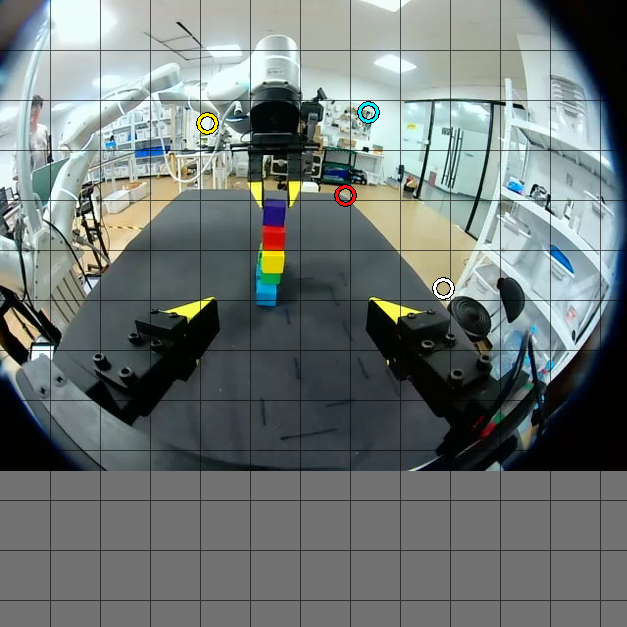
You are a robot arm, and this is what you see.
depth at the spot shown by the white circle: 1.46 m.
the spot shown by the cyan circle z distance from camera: 4.08 m.
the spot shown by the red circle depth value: 3.50 m.
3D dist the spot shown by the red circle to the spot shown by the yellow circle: 3.25 m.
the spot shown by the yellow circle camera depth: 3.71 m.
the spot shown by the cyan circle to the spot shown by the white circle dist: 4.17 m.
